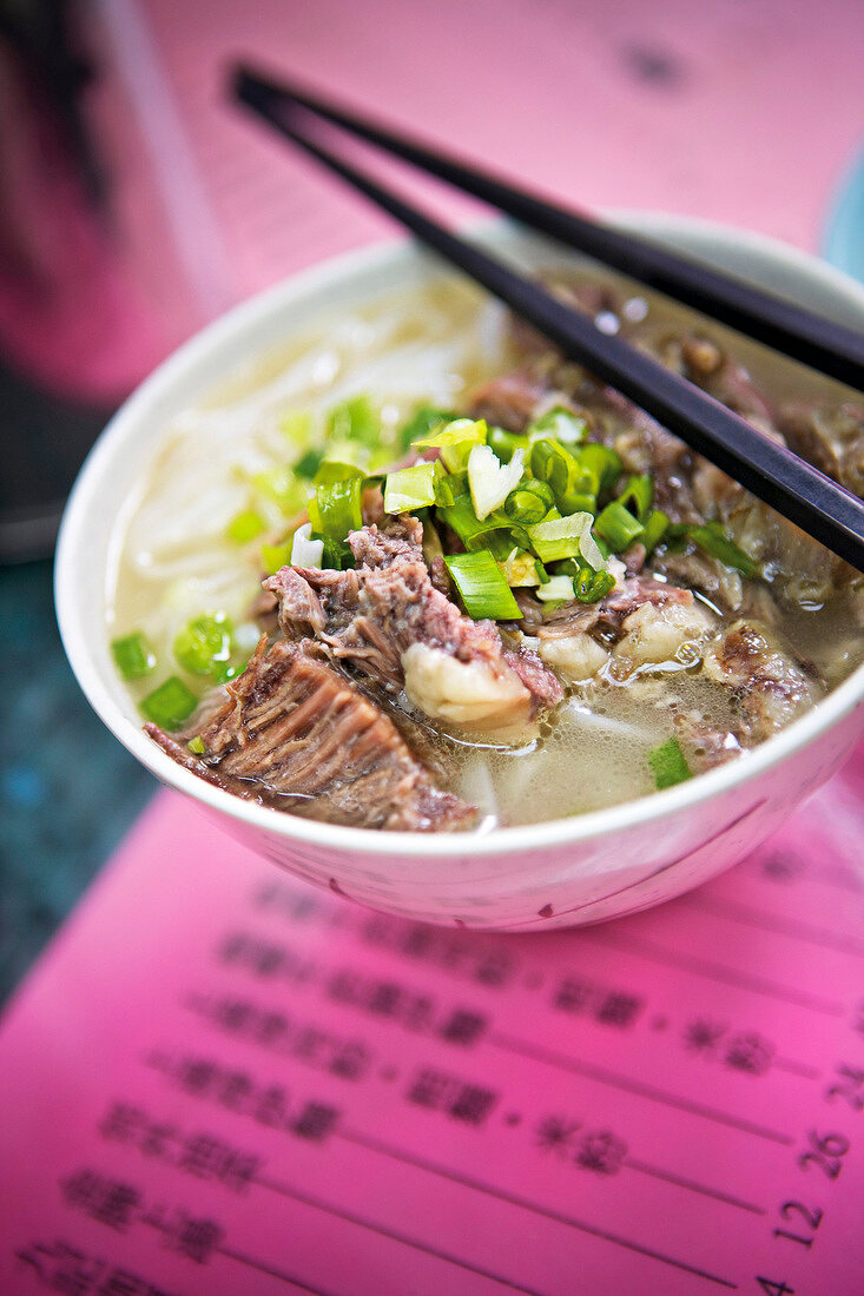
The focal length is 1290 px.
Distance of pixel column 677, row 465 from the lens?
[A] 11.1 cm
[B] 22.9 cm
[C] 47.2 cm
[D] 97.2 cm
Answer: [B]
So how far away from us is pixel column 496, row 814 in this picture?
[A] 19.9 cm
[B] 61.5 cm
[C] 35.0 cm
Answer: [A]
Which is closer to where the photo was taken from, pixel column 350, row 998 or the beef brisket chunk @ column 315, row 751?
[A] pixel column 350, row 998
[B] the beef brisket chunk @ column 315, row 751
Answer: [B]
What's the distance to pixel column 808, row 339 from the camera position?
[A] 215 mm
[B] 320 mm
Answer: [A]
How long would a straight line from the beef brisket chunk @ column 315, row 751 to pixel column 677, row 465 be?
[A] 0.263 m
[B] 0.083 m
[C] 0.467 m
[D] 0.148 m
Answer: [B]
